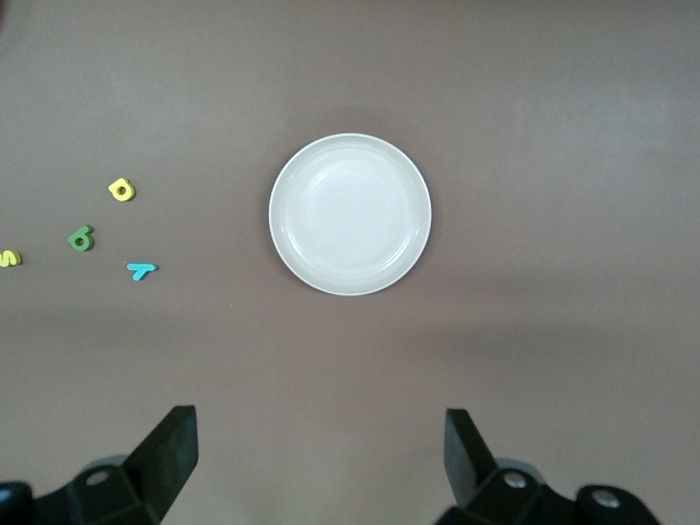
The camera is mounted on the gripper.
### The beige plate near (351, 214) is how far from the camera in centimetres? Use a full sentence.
The z-distance from the camera to the beige plate near (351, 214) is 54 centimeters.

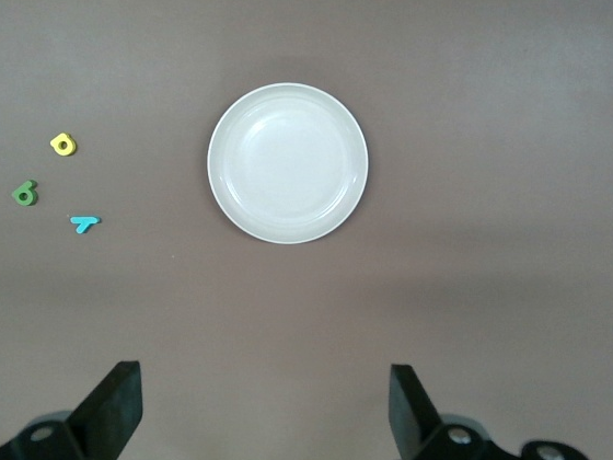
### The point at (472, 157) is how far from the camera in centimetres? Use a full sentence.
The z-distance from the camera to the point at (472, 157) is 55 centimeters.

